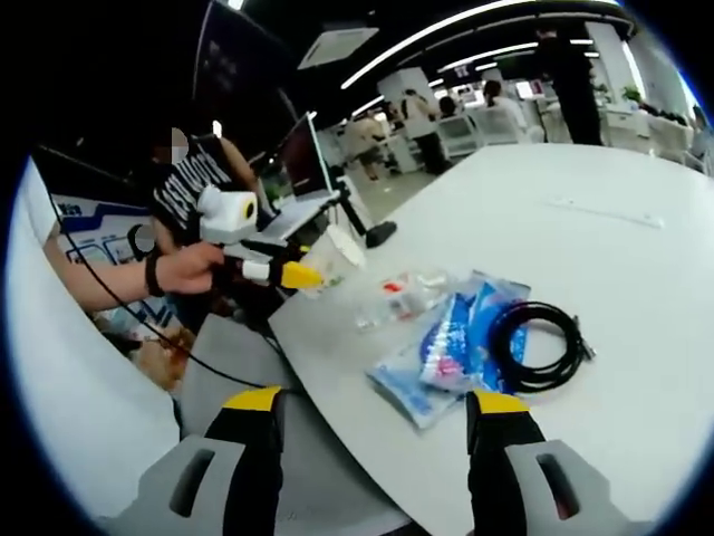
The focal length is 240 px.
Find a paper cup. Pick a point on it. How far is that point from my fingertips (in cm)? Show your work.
Where the fingertips would meet: pixel (388, 377), depth ≈ 12.8 cm
Paper cup: pixel (336, 256), depth ≈ 27.1 cm
Forward = object depth - fingertip depth = 27.1 - 12.8 = 14.3 cm
Right of the fingertips ≈ -4.9 cm
Down from the fingertips ≈ -8.3 cm
Total distance = sqrt(forward^2 + right^2 + down^2) = sqrt(14.3^2 + (-4.9)^2 + (-8.3)^2) = 17.2 cm
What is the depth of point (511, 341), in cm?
22.4
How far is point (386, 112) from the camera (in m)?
3.864
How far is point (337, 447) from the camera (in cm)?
24.5
